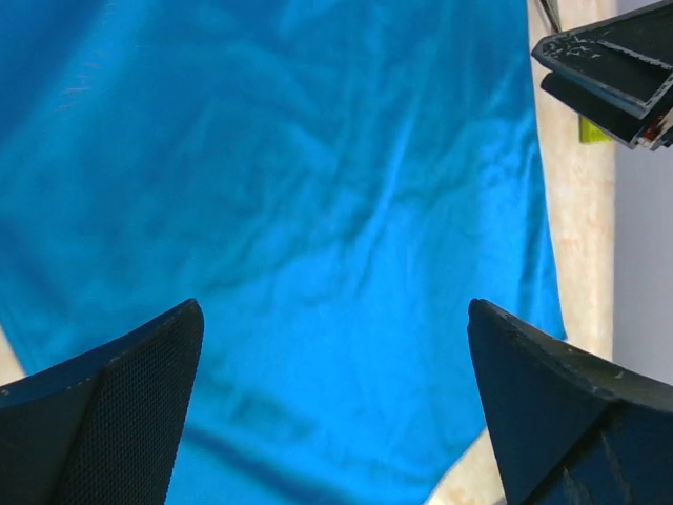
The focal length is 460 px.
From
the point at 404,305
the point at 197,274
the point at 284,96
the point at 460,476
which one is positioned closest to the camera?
the point at 197,274

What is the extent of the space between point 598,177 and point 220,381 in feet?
1.816

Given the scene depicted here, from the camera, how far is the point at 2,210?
18.9cm

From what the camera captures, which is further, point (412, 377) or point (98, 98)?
point (412, 377)

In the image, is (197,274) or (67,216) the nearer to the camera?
(67,216)

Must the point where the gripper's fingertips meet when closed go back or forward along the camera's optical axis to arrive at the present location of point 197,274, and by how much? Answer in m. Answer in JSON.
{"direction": "forward", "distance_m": 0.097}

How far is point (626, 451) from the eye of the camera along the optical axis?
0.068m

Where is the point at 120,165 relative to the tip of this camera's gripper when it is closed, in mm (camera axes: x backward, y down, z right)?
(-68, -61, -104)

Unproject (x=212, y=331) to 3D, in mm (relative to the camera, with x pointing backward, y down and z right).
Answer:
(-254, 44, -69)

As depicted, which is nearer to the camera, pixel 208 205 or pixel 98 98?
pixel 98 98

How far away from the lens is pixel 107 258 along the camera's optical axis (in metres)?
0.216

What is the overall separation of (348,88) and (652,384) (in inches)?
10.50

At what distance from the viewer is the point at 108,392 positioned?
0.288 ft

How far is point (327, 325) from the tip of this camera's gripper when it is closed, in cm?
16.1

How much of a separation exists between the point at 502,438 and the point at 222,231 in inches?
7.21

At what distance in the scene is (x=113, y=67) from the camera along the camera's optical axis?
0.213 metres

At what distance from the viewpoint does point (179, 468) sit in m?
0.244

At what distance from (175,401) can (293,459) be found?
0.197m

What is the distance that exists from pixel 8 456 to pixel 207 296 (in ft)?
0.627

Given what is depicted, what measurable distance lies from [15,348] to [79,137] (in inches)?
3.83

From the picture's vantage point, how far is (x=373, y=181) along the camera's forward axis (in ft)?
1.074

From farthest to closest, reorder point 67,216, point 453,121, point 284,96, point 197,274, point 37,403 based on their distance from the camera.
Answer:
point 453,121 > point 284,96 > point 197,274 > point 67,216 > point 37,403

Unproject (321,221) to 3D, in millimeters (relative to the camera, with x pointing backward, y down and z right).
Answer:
(-299, -20, -10)

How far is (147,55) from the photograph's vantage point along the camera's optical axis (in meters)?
0.223

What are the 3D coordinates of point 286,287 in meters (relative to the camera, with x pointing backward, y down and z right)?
(-0.285, 0.022, -0.031)

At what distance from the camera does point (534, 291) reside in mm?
491

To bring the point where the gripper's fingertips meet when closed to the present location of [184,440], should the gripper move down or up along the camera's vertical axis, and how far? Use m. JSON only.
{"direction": "down", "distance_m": 0.083}
